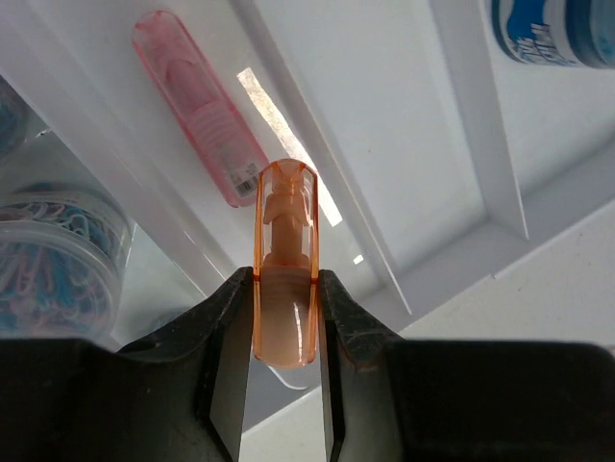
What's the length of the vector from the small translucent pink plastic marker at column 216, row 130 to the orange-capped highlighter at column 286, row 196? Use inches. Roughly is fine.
Somewhere around 2 inches.
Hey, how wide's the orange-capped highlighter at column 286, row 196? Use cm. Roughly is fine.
Probably around 2 centimeters.
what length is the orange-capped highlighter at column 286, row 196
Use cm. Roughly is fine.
Roughly 8 centimeters at its longest.
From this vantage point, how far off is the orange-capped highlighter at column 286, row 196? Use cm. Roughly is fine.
About 15 centimeters from the camera.
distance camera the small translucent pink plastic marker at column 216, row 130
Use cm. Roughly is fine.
The camera is 16 centimeters from the small translucent pink plastic marker at column 216, row 130.
